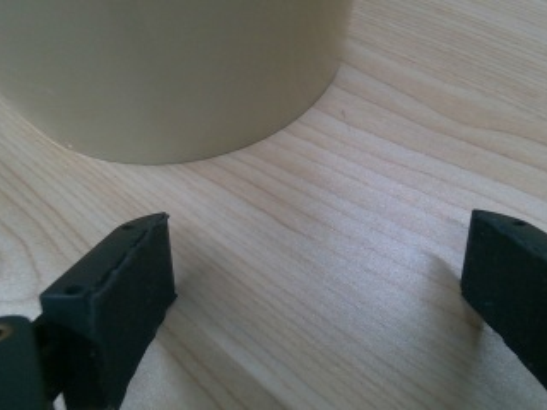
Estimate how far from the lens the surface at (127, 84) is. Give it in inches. I'd say 3.6 inches.
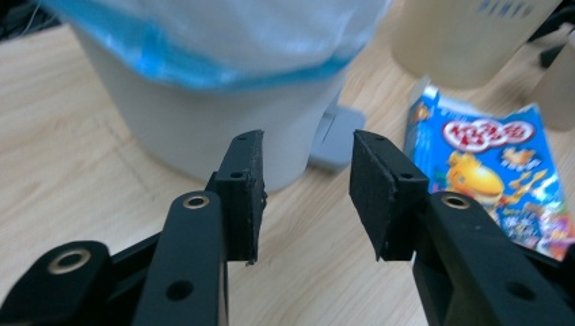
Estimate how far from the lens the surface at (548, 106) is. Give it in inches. I'd say 12.3 inches.
